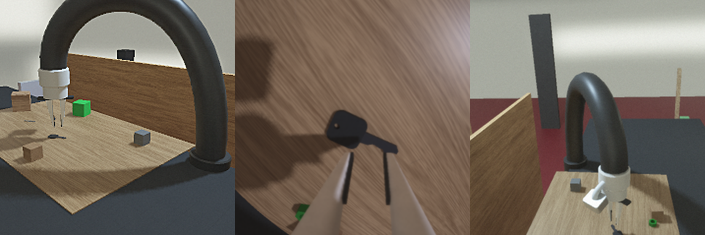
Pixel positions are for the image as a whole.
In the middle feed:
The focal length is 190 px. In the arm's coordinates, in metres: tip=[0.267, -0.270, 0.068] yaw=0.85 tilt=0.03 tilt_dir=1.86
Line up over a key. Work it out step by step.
Key: at (355, 132)
Spot straight below the gripper: (369, 132)
Offset right in the picture ≈ -0.009 m
Offset up in the picture ≈ 0.001 m
Picture right, in the arm's axes = (cos(yaw), sin(yaw)) = (cos(0.85), sin(0.85)) = (0.660, 0.751)
Picture up, in the arm's axes = (-sin(yaw), cos(yaw)) = (-0.751, 0.660)
Move = offset right × picture right + offset up × picture up = -0.009 × (0.660, 0.751) + 0.001 × (-0.751, 0.660) = (-0.007, -0.006) m
New position = tip + move = (0.267, -0.270) + (-0.007, -0.006) = (0.260, -0.276) m
Length of the move = √((-0.007)² + (-0.006)²) = 0.009 m
Lined up before the move (within 0.02 m)? 0.009 < 0.02, so yes
